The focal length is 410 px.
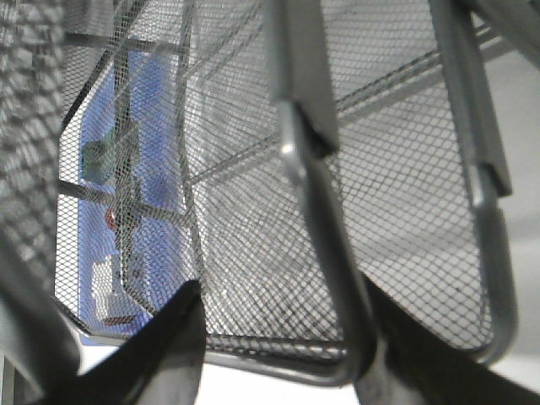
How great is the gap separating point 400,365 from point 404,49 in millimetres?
160

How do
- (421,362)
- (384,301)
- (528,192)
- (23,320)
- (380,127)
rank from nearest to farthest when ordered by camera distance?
(23,320), (421,362), (384,301), (528,192), (380,127)

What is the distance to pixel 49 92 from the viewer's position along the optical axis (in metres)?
0.215

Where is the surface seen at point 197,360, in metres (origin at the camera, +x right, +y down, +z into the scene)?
(-0.016, 0.039, 0.097)

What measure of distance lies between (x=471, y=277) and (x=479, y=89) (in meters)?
0.097

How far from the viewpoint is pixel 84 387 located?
6.5 cm

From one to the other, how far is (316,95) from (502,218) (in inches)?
2.39

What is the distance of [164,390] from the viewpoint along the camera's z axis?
7.2cm

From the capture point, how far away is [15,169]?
0.192 m

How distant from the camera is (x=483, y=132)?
98mm

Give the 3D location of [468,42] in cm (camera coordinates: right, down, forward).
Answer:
(5.1, -3.8, 10.5)

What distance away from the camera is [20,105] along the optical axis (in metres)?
0.201

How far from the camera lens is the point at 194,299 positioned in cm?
9.9

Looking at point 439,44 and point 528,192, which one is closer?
point 439,44

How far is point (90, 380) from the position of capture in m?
0.066

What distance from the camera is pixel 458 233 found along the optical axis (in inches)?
7.09

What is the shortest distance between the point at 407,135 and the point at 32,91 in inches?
7.18

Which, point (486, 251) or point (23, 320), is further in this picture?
point (486, 251)

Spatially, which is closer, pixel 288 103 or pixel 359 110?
pixel 288 103

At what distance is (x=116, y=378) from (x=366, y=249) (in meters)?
0.165

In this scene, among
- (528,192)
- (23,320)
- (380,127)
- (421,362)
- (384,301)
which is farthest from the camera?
(380,127)

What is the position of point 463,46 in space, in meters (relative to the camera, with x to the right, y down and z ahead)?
(0.049, -0.036, 0.105)

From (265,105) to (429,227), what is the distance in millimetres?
131
